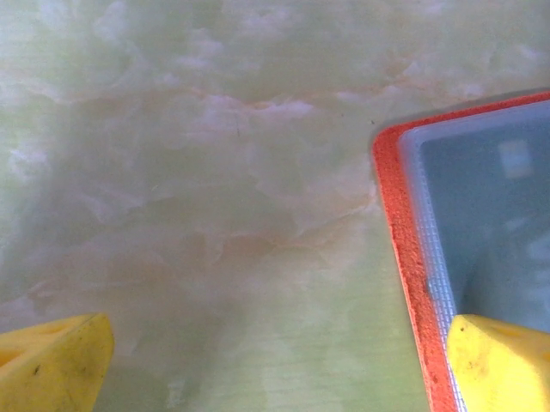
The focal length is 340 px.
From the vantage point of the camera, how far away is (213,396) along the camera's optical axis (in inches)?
4.03

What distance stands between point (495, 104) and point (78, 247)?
14.1cm

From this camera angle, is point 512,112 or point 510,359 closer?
point 510,359

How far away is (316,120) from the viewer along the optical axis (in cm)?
10.9

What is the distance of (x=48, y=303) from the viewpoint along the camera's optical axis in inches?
4.07

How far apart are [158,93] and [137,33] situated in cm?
2.2

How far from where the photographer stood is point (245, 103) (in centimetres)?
10.9

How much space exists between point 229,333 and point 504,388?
7.1cm

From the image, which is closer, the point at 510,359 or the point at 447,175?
the point at 510,359

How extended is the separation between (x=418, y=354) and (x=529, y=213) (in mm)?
56

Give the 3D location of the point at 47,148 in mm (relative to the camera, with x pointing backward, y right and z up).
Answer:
(-107, -73, 18)

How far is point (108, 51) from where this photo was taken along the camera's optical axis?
0.109 meters

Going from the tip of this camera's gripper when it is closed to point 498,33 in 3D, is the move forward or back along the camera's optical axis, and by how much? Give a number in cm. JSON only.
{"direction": "forward", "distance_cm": 1.8}

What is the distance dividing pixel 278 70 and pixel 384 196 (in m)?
0.053

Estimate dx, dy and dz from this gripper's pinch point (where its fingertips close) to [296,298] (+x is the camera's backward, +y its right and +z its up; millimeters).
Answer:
(-10, 6, 1)

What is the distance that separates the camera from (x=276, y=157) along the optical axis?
0.108 m

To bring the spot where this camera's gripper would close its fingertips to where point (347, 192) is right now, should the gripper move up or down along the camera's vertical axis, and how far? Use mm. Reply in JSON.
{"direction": "up", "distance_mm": 34}

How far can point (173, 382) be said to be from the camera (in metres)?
0.102

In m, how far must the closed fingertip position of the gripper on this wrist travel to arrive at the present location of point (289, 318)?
0.011

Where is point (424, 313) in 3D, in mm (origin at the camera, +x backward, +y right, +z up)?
(-104, 47, -34)

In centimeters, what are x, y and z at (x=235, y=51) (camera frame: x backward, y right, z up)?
(-11.0, -1.3, 5.1)

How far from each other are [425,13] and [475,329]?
0.328ft

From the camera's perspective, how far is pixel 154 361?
0.103m

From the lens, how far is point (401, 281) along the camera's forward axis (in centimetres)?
10.6
